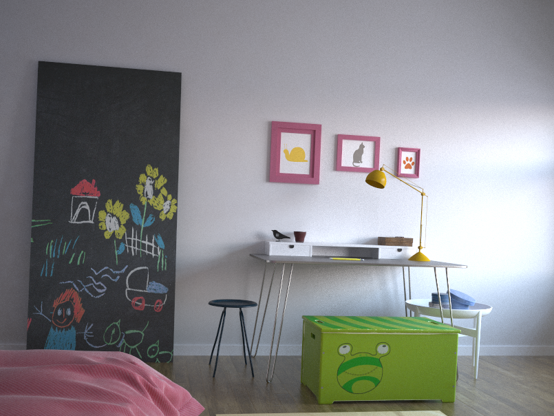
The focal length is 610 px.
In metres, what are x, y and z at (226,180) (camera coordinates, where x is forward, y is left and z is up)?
(4.44, 0.36, 0.20)

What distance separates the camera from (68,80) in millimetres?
4220

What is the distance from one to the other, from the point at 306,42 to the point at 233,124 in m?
0.81

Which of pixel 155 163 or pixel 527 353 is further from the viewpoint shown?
pixel 527 353

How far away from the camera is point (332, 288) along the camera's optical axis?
4.56 m

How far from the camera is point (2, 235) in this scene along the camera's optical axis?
4155mm

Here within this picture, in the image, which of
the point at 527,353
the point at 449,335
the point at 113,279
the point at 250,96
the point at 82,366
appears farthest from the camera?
the point at 527,353

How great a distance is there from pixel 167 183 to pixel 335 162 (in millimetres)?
1253

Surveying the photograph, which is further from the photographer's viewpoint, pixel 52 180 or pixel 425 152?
pixel 425 152

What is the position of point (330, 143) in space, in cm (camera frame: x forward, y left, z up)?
(458, -40, 48)

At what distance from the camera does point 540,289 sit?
4870mm

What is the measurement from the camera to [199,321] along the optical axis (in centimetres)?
438

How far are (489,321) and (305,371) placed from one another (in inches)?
75.6

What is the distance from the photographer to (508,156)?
15.9 feet

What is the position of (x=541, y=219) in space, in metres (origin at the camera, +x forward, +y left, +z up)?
(4.88, -2.11, -0.09)

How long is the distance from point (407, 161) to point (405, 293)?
1.00 metres

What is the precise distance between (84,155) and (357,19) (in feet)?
7.27

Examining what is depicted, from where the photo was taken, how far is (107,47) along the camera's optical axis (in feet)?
14.1

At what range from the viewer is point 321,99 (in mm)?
4579

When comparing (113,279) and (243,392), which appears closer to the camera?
(243,392)

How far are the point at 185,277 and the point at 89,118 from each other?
1274 mm

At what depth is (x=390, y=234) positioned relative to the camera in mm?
4654

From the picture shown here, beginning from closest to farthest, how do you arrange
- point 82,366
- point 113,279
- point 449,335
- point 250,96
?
point 82,366, point 449,335, point 113,279, point 250,96
